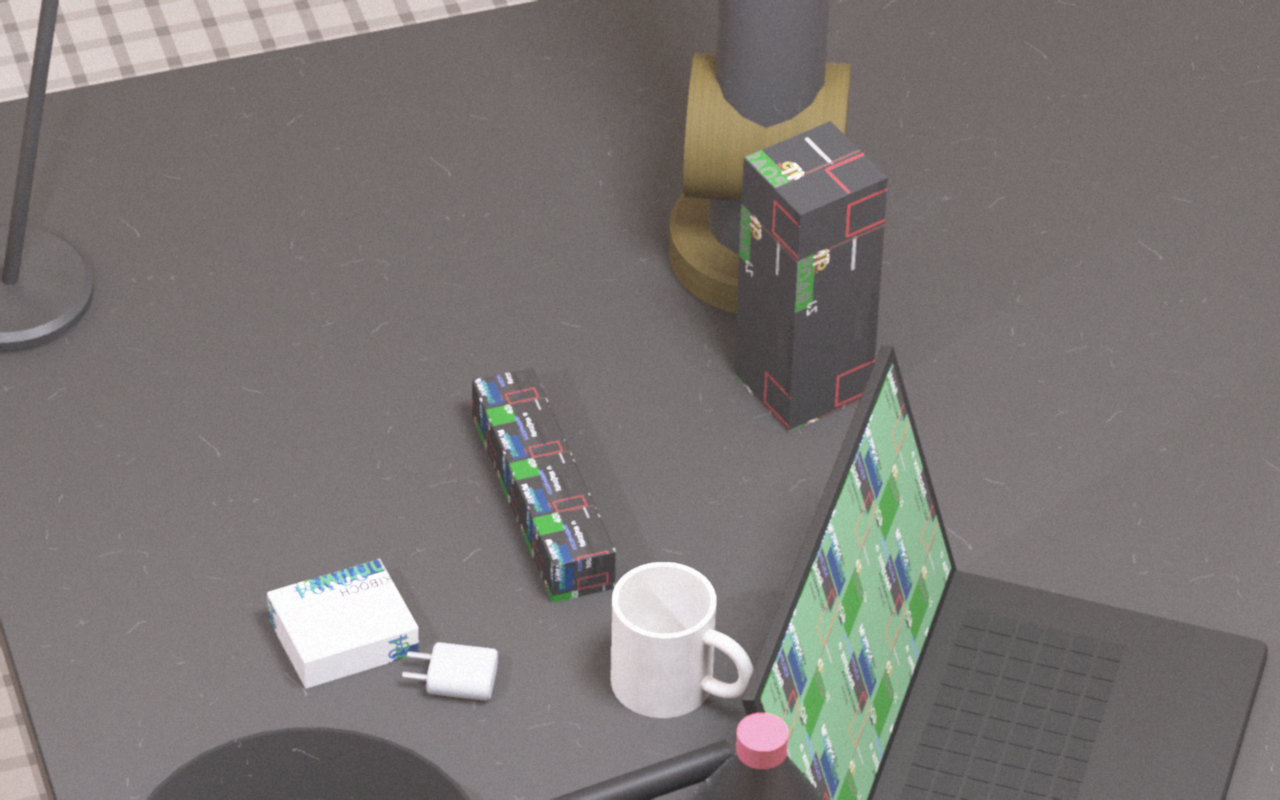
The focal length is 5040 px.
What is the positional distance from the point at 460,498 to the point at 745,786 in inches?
24.09

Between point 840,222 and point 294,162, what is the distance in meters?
0.510

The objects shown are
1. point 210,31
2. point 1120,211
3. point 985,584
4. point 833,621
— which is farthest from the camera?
point 210,31

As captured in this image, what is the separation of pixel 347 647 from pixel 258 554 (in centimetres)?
13.3

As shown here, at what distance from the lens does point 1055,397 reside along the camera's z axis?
3.620 m

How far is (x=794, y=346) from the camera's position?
3.529m

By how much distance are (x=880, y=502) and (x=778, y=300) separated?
0.789 ft

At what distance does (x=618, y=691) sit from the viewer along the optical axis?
3.398 m

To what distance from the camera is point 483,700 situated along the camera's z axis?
339.4 centimetres

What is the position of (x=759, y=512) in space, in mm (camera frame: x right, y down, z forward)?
(84, 79, 3532)

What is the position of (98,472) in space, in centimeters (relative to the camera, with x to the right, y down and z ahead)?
(-38.1, 5.1, 354.8)

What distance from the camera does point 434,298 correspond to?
12.082 ft

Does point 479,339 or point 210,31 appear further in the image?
point 210,31

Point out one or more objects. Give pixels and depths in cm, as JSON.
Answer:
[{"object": "box", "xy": [543, 485], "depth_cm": 349.4}]

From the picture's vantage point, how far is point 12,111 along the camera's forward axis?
12.541 feet

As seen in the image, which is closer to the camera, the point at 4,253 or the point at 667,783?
the point at 667,783

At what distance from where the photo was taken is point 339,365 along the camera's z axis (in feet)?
11.911

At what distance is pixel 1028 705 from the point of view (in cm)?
339.0
